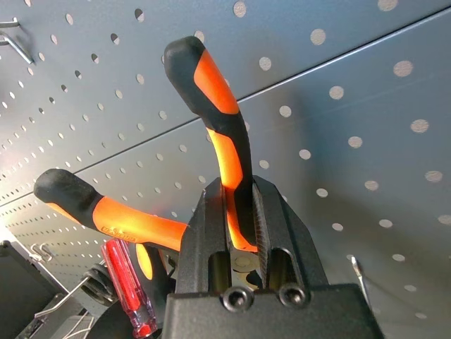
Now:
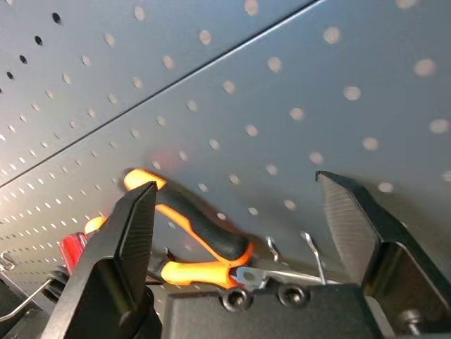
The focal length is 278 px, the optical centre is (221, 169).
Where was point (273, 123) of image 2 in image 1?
[330, 149]
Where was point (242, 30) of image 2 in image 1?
[306, 58]
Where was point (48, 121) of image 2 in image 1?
[97, 132]
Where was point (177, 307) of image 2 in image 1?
on the gripper
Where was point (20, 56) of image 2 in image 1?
[76, 71]
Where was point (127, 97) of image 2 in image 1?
[178, 115]
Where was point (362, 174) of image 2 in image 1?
[422, 205]
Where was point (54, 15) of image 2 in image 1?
[113, 35]
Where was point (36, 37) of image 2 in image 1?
[92, 54]
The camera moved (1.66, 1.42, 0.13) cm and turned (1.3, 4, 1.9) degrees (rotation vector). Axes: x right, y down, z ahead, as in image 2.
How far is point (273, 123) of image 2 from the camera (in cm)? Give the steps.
Same point in image 1: (330, 149)
Lens distortion: small
Corrected for the turn = (330, 149) rotated by (-1.3, -4, -1.9) degrees = (307, 153)
Disparity in x = 307 - 273 = 34 px
Pixels from centre = 307 - 221 = 86 px
Depth = (focal length * move right - pixels from centre * move ahead) / disparity = (278 * 1.66 - 86 * 0.13) / 34 = (461.48 - 11.18) / 34 = 450.3 / 34 = 13.2 cm
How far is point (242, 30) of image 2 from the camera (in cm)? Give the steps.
Same point in image 1: (306, 58)
Lens distortion: small
Corrected for the turn = (306, 58) rotated by (-1.3, -4, -1.9) degrees = (281, 65)
Disparity in x = 281 - 242 = 39 px
Pixels from centre = 281 - 221 = 60 px
Depth = (focal length * move right - pixels from centre * move ahead) / disparity = (278 * 1.66 - 60 * 0.13) / 39 = (461.48 - 7.8) / 39 = 453.68 / 39 = 11.6 cm
